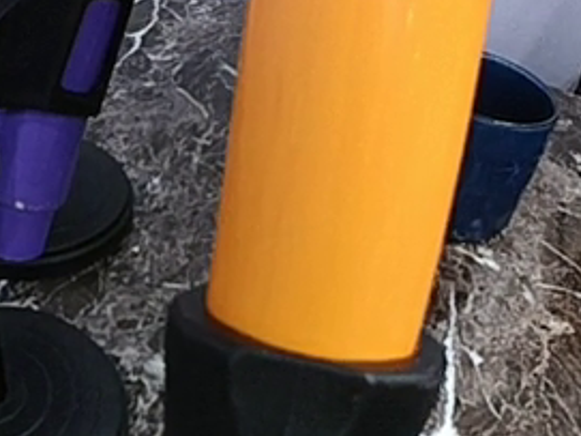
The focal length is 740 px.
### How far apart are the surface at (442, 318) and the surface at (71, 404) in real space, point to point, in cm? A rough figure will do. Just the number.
19

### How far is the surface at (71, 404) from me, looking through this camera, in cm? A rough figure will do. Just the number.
27

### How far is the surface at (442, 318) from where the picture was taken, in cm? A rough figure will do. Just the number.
37

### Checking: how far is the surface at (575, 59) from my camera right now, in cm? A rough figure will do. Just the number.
69

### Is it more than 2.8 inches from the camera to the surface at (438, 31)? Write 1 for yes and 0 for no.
1

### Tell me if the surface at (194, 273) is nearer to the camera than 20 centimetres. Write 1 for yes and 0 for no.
0

